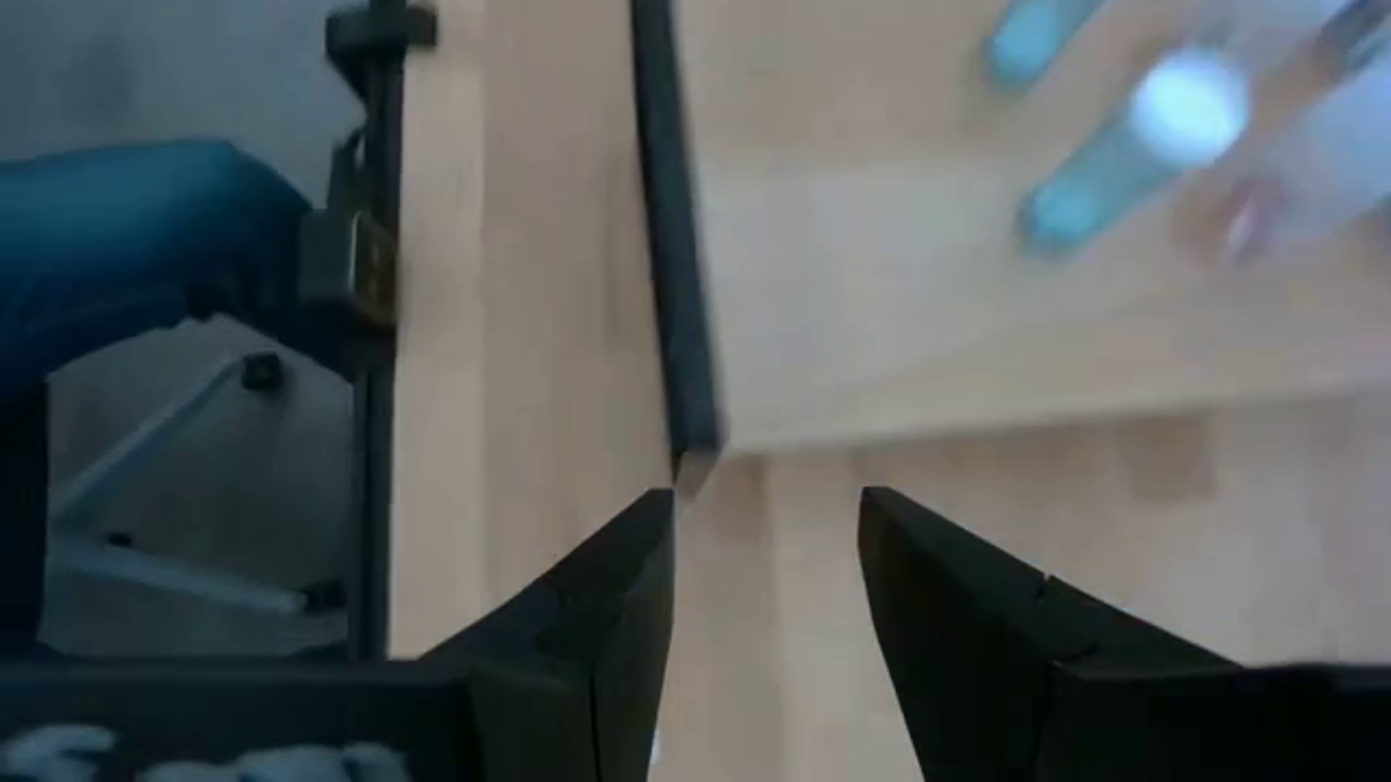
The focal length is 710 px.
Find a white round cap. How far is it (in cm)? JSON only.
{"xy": [1189, 98], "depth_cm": 17.0}
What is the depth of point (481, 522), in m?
0.338
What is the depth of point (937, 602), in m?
0.078
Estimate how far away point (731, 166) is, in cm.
22.8
